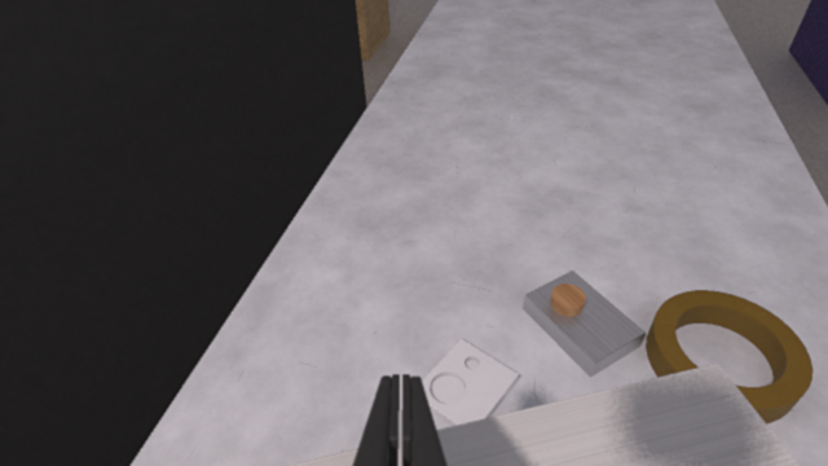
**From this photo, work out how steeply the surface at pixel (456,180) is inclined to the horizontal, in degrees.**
about 0°

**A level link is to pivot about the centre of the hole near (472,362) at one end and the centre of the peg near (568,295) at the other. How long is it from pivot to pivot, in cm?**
about 10 cm

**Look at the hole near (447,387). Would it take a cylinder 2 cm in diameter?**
yep

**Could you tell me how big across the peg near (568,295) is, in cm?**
about 3 cm

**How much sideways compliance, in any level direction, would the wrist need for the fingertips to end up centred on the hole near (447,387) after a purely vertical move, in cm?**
about 12 cm

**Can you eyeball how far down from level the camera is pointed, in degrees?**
about 41°

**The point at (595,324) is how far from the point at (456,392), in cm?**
about 13 cm

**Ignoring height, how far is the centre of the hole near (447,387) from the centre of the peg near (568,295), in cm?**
about 13 cm

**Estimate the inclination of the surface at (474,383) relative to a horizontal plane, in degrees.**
about 0°

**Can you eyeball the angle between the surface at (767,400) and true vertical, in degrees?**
about 88°

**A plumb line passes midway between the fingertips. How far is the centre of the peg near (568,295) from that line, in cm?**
about 23 cm

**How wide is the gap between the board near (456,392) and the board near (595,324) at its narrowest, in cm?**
about 5 cm

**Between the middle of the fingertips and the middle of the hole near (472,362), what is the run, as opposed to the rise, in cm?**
about 15 cm

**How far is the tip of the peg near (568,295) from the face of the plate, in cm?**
about 1 cm

